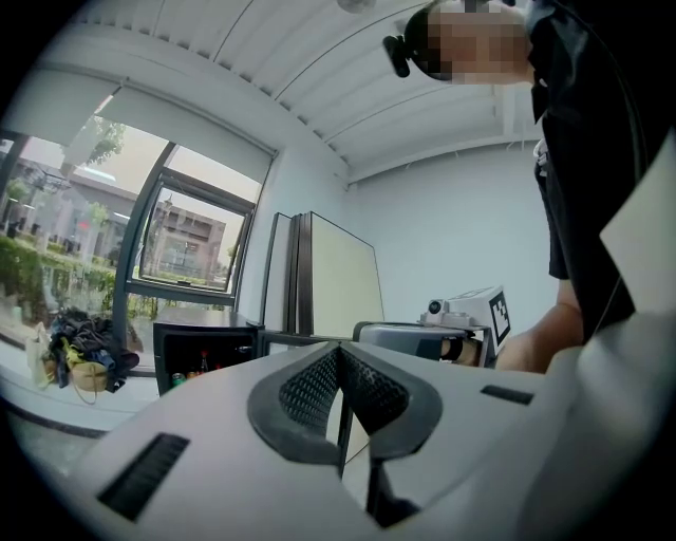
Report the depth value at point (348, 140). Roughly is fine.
about 5 feet
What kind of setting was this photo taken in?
An indoor room with white walls
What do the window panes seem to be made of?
Clear glass
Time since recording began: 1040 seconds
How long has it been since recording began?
It has been 1040 seconds since recording began.
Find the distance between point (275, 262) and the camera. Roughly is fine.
about 4 feet
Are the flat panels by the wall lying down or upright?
They are standing upright against the wall.
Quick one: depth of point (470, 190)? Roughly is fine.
about 4 feet
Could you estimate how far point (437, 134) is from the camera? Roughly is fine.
about 4 feet
